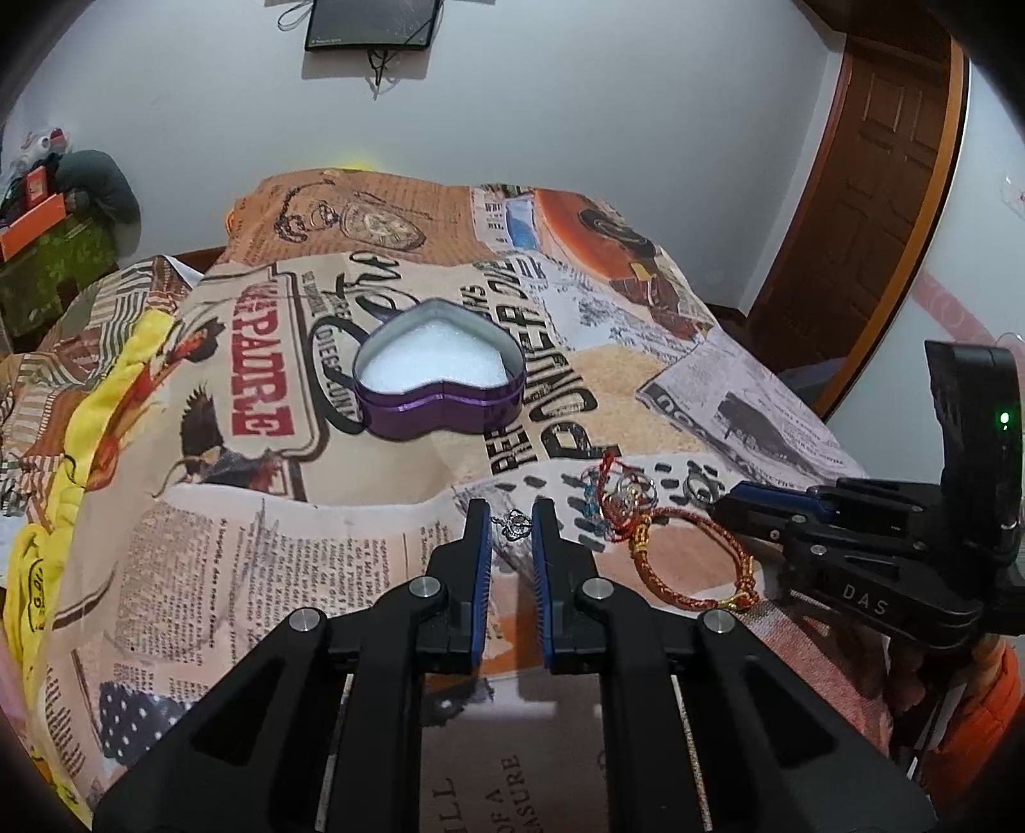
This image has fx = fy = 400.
Does the open purple heart-shaped tin at (439, 384) measure wider than 20 centimetres?
A: Yes
B: No
=> B
Down or up in the picture: which way must the open purple heart-shaped tin at (439, 384) go to end up at the small silver pendant?
A: up
B: down
=> B
